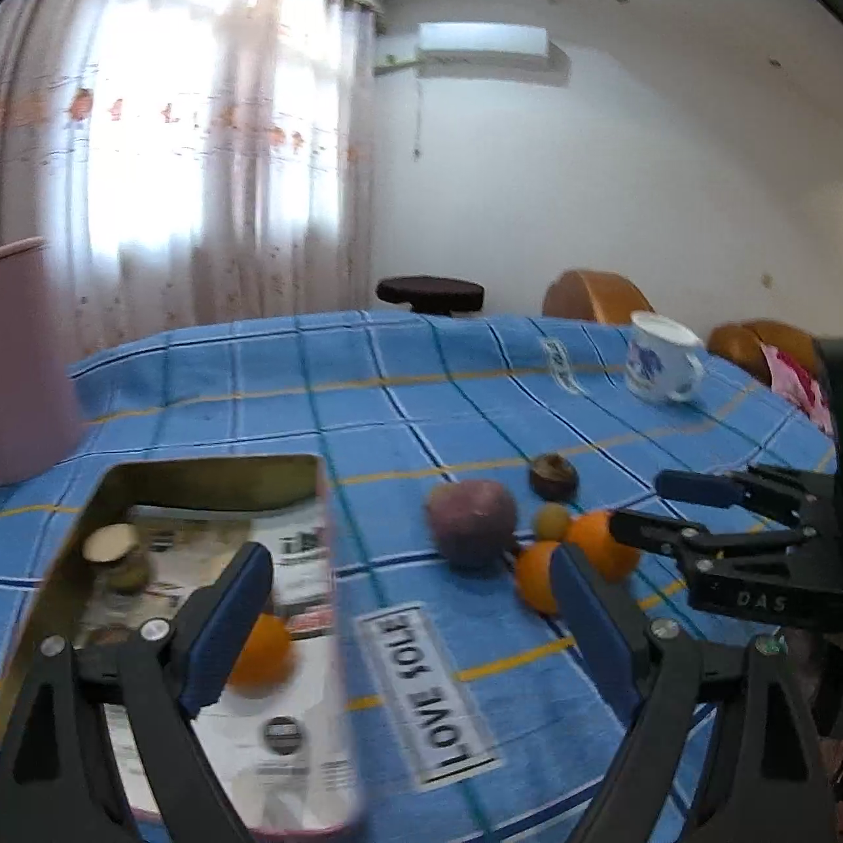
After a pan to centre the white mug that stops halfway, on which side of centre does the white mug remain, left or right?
Right
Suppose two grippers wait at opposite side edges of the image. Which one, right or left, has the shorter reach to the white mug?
Right
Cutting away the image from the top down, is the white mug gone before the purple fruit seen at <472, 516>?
Yes
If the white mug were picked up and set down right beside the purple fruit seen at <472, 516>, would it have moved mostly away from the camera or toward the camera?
Toward the camera
